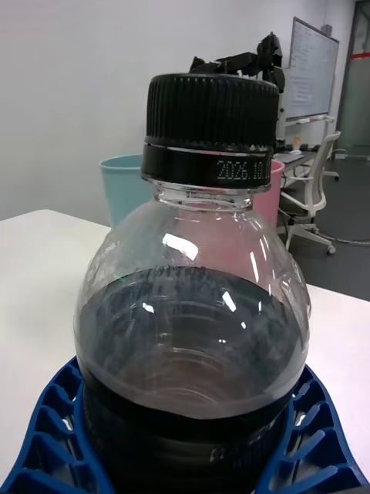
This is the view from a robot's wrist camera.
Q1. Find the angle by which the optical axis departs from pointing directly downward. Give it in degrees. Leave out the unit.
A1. 66

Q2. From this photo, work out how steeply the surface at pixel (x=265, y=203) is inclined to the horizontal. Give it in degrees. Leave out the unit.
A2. 90

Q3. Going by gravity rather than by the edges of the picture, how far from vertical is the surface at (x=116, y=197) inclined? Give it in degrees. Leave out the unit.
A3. 4

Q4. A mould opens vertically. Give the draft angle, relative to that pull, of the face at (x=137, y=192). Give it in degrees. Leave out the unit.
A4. 8

